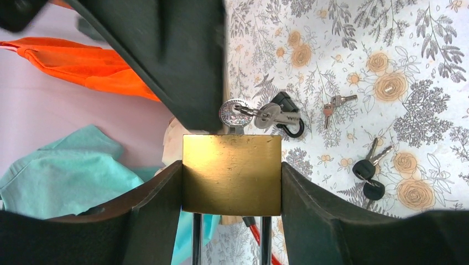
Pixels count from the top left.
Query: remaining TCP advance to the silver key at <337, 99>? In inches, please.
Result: 8.3in forward.
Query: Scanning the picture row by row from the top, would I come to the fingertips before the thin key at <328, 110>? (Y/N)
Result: N.
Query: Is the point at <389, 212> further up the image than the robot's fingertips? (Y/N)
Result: N.
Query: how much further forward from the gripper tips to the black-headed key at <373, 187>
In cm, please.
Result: I'd say 7.6cm.
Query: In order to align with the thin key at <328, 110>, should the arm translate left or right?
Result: Right, as far as I can tell.
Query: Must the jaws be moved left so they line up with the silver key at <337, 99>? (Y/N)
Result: N
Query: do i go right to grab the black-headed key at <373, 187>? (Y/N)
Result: Y
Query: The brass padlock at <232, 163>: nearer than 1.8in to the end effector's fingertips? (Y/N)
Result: Y
